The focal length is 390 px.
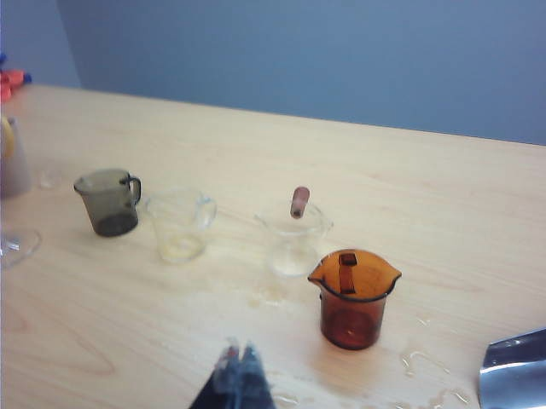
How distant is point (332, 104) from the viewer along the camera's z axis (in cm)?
104.9

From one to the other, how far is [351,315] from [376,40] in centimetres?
80.4

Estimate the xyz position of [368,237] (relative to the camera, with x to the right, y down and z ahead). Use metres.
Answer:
(0.102, 0.038, 0.434)

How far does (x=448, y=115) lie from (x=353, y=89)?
23.8 cm

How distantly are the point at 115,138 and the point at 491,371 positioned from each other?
25.94 inches

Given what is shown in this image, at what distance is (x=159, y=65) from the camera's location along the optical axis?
126.2cm

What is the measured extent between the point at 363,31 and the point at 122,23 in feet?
2.606

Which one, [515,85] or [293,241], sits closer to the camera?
[293,241]

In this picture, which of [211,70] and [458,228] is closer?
[458,228]

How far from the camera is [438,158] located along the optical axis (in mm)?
592

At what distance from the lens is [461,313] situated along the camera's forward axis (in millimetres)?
340

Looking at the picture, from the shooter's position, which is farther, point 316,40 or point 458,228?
point 316,40

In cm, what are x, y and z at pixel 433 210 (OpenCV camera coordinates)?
(19.0, 0.9, 47.4)

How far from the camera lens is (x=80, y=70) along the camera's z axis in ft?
4.693

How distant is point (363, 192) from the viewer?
1.695ft

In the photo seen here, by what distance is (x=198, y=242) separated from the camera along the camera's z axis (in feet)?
1.417

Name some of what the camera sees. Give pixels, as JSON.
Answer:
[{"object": "small amber-brown translucent cup", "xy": [354, 296]}]

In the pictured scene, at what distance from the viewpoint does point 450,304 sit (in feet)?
1.141
